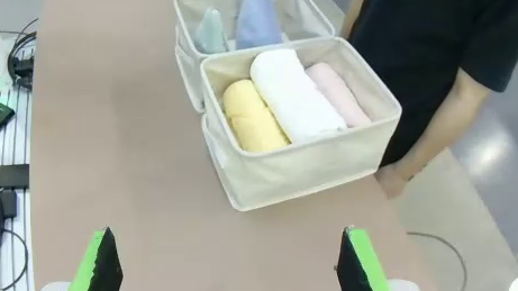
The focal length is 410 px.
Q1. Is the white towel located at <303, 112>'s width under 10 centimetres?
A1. yes

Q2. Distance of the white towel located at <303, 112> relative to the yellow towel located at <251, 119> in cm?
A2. about 10.1 centimetres

